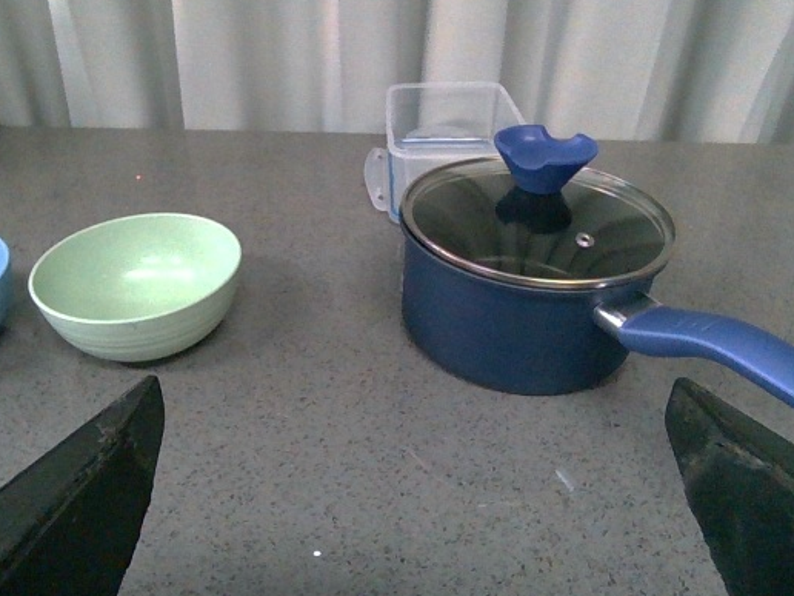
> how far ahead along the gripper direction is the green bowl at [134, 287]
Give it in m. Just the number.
0.301
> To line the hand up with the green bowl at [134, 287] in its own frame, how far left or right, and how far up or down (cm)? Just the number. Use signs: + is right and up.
-17.0, -17.5
